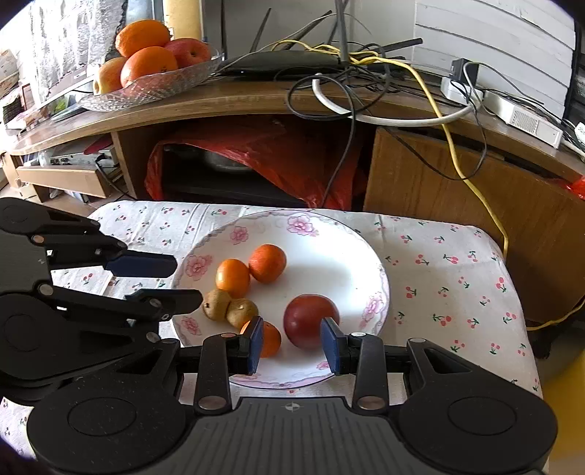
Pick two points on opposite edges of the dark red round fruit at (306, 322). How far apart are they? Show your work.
Actual size ≈ 4.1 cm
Edges: (291, 342), (326, 297)
Size in pixels = sqrt((326 - 291)^2 + (342 - 297)^2) = 57 px
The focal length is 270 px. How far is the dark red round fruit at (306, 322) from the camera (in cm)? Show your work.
Distance from the camera = focal length * actual size / size in pixels = 270 * 4.1 / 57 = 19.4 cm
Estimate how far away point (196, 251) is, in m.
0.247
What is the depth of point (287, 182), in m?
0.383
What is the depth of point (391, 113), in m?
0.236
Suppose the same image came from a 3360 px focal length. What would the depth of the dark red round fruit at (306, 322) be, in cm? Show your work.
Distance from the camera = focal length * actual size / size in pixels = 3360 * 4.1 / 57 = 241.7 cm
